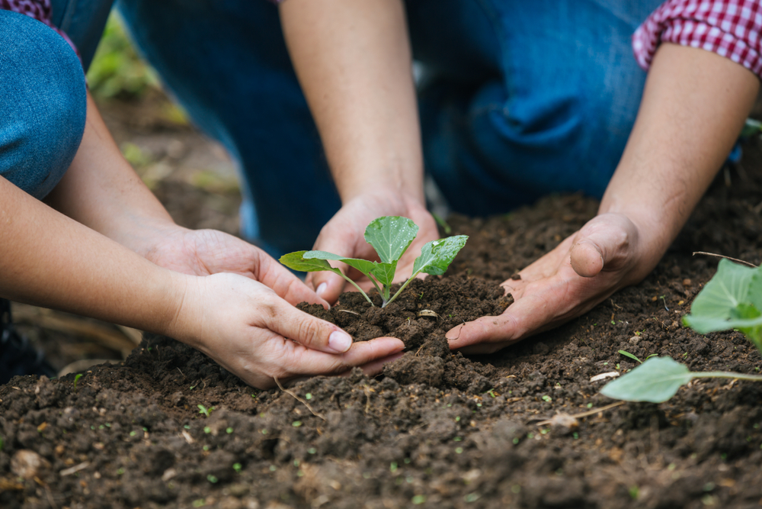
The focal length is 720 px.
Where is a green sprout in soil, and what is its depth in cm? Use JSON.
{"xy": [387, 252], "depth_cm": 54.0}
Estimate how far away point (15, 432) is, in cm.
43.1
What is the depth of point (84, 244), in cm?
47.8
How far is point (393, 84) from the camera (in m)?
0.720
